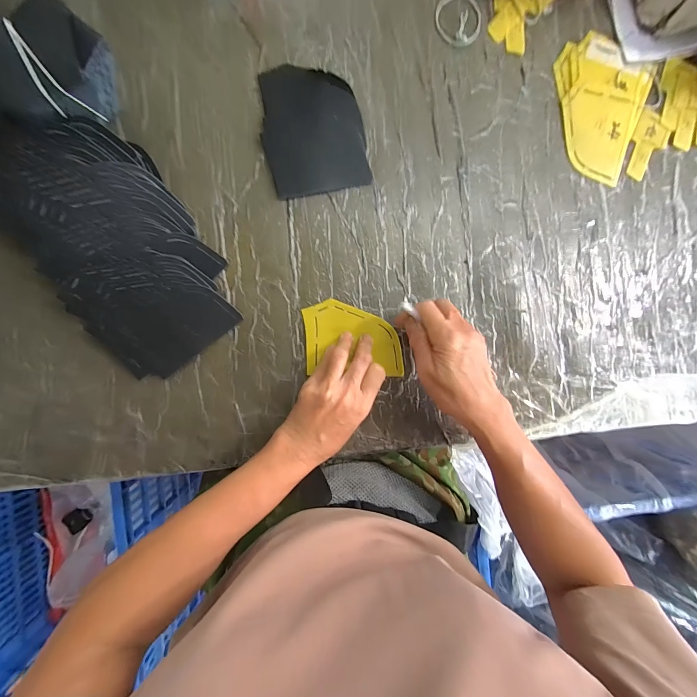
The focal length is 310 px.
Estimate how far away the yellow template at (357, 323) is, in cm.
35.2
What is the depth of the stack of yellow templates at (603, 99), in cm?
36.0
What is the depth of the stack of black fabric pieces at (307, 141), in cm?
35.4
